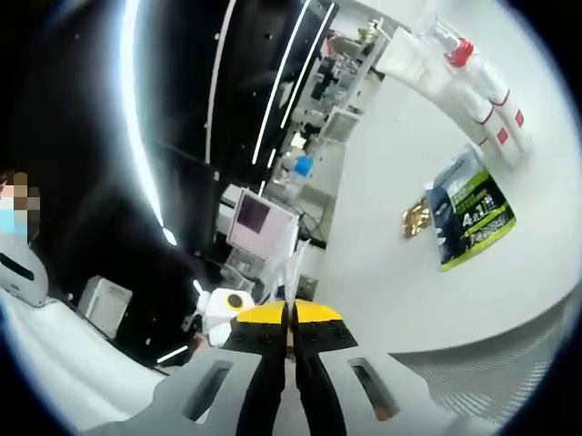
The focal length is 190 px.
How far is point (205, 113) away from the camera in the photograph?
2531mm

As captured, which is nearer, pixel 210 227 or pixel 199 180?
pixel 199 180

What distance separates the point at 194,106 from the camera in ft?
7.324

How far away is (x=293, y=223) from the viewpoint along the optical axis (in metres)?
0.711

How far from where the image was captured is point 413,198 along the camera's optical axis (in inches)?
11.89

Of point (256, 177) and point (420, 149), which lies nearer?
point (420, 149)

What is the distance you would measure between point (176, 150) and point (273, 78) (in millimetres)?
4281

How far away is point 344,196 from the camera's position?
74.6 cm

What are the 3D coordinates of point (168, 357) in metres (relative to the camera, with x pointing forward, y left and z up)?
(2.972, 2.827, -3.293)

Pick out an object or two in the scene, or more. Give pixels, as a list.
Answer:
- green-edged packet (471, 218)

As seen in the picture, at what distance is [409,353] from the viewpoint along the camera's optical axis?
15.7cm

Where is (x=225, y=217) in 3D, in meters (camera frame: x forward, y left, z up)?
(4.402, 1.479, 0.014)

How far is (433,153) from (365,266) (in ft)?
0.886

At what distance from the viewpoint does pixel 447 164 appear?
22.4 cm

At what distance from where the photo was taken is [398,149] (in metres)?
0.422

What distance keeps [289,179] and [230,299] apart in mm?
3336

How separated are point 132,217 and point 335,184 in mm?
3113

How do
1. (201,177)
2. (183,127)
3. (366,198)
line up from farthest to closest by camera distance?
1. (183,127)
2. (201,177)
3. (366,198)
